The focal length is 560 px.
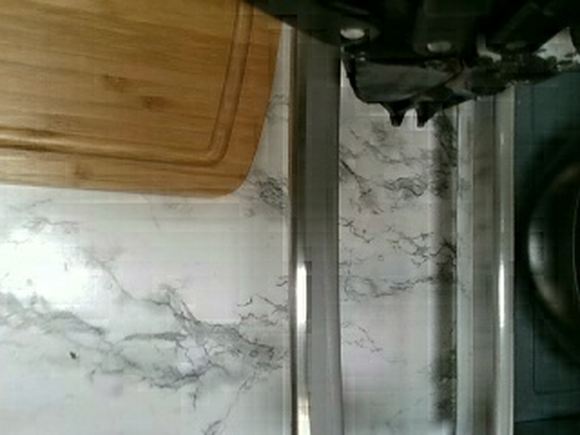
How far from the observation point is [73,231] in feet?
0.94

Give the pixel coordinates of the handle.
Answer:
[316, 272]

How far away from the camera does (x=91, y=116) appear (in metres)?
0.27

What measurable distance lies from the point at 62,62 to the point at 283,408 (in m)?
0.21

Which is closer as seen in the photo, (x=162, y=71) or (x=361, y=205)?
(x=162, y=71)

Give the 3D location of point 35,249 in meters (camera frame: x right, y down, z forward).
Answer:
(-0.124, 0.015, 0.280)

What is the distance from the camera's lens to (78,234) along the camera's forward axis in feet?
0.94

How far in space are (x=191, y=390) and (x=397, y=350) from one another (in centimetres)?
12.5

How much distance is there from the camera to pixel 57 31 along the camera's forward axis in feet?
0.87

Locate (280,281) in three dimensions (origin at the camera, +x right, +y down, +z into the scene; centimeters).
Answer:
(-0.6, 3.7, 31.9)

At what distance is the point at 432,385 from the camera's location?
1.143 ft

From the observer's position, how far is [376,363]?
0.34 meters

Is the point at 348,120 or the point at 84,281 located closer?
the point at 84,281

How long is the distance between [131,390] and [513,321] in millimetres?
214

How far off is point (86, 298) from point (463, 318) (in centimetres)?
21.0

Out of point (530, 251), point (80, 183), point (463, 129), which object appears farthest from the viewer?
point (463, 129)

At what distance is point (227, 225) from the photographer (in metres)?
0.31

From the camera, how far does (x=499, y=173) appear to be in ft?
1.02
